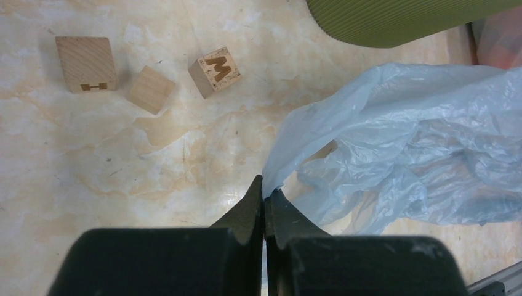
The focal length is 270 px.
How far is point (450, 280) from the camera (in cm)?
3.0
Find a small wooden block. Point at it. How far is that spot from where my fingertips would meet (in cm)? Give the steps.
Where the fingertips would meet: pixel (265, 182), depth ≈ 14.9 cm
Small wooden block: pixel (214, 72), depth ≈ 21.7 cm
Ahead = object depth - fingertip depth = 21.7 - 14.9 = 6.8 cm
Right of the fingertips ≈ -4.2 cm
Down from the fingertips ≈ -8.1 cm
Straight-line distance = √(ahead² + right² + down²) = √(6.8² + (-4.2)² + (-8.1)²) = 11.4 cm
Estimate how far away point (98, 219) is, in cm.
19.7
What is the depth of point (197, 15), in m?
0.243
